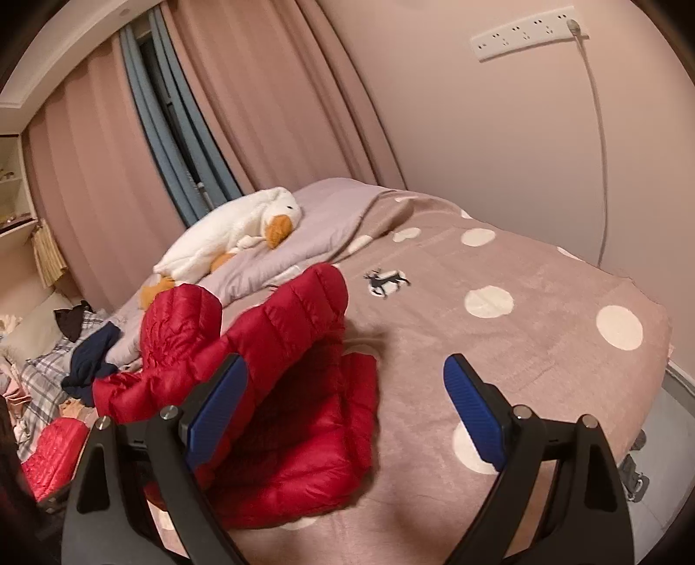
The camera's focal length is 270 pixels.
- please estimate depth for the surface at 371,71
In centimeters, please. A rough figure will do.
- 106 centimeters.
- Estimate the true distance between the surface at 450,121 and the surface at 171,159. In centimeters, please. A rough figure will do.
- 136 centimeters.
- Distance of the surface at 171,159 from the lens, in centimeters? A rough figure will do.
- 107 centimeters.
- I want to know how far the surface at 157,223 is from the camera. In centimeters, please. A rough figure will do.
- 119 centimeters.
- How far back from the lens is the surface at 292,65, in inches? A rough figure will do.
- 42 inches.
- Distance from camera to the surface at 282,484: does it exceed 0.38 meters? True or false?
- False.
